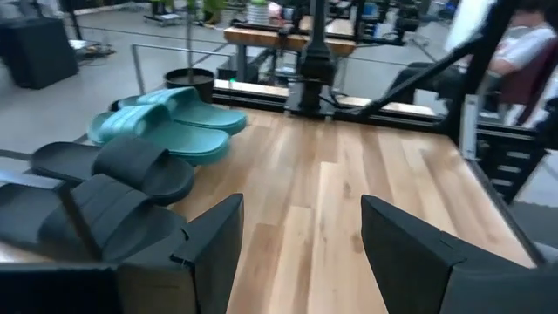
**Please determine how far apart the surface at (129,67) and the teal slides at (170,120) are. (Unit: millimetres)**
4063 millimetres

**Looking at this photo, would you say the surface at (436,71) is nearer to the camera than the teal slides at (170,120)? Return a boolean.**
false

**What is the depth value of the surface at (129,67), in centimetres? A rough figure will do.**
392 centimetres

